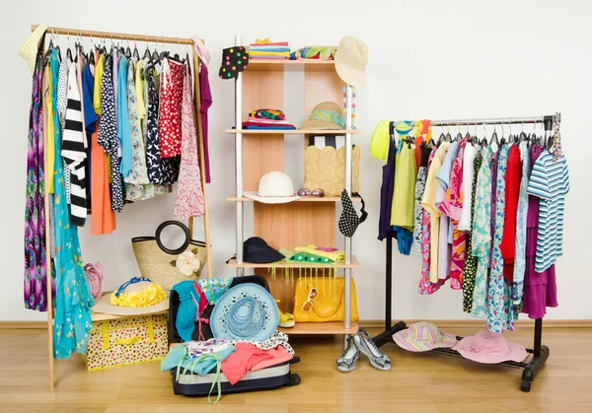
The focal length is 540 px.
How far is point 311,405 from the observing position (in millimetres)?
2578

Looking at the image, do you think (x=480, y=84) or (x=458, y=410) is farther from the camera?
(x=480, y=84)

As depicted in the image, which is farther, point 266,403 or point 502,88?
point 502,88

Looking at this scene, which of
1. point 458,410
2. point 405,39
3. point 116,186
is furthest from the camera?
point 405,39

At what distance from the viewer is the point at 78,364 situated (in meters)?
3.14

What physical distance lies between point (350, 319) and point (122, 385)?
4.37ft

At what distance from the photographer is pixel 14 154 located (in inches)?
144

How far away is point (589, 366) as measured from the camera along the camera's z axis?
307cm

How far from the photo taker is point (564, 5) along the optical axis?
3652mm

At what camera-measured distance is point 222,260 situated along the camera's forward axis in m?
3.80

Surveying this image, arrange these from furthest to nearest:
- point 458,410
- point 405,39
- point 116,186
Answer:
point 405,39 → point 116,186 → point 458,410

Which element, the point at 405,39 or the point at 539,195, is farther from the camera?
the point at 405,39

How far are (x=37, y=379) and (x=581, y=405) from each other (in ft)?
9.04

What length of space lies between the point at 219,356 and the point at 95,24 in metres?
2.35

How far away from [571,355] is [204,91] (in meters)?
2.66

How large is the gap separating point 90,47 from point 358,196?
2024 millimetres

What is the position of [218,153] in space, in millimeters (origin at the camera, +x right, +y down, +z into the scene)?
(-532, -366, 3730)

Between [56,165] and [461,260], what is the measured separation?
2190 millimetres

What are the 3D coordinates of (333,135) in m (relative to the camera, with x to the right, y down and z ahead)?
(0.23, -0.44, 3.33)

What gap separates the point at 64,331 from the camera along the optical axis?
2922 millimetres

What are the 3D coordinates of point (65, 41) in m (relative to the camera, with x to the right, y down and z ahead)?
(-1.51, -1.08, 3.55)

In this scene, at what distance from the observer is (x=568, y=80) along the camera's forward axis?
3693mm

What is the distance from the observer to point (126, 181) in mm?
2982
